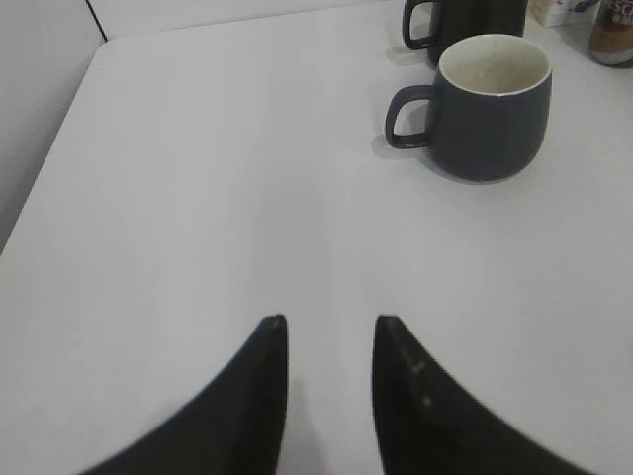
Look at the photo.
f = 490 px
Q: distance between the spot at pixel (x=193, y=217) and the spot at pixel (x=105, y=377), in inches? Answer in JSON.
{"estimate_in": 5.3}
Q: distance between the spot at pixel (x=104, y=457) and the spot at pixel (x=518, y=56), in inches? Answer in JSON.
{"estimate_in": 15.1}
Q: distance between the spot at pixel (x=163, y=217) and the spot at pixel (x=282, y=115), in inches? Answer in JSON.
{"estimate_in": 6.0}
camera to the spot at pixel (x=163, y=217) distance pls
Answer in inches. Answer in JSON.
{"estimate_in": 15.5}
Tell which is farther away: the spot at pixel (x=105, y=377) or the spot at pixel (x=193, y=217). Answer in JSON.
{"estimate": "spot at pixel (x=193, y=217)"}
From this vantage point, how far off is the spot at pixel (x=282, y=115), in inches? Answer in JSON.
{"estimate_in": 18.4}
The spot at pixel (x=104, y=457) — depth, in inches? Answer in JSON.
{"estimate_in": 10.8}
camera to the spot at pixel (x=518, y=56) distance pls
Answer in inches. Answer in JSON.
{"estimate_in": 14.5}
